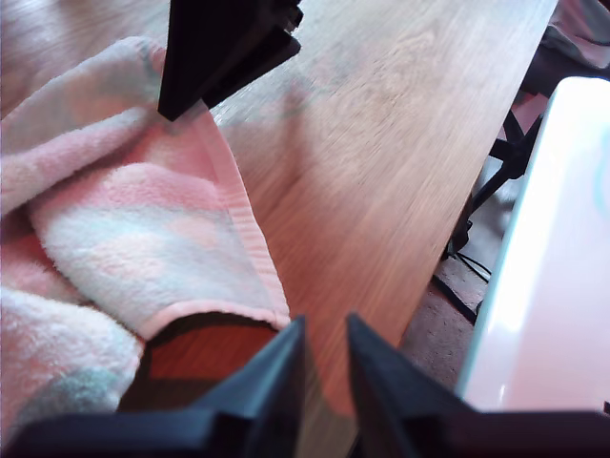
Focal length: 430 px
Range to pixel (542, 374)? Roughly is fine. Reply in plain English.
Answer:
The camera is separated from pixel (542, 374) by 202 millimetres.
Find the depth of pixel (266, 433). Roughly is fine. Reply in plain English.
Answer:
Along the camera's viewing axis, pixel (266, 433) is 82 millimetres out.
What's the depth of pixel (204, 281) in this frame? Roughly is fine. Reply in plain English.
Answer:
Pixel (204, 281) appears at a camera distance of 190 millimetres.
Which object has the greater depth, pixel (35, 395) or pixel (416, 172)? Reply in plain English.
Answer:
Out of pixel (35, 395) and pixel (416, 172), the one further from the camera is pixel (416, 172).
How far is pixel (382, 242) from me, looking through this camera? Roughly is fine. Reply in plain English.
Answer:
Along the camera's viewing axis, pixel (382, 242) is 237 millimetres out.
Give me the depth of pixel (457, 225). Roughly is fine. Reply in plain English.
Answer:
Pixel (457, 225) lies at roughly 259 millimetres from the camera.
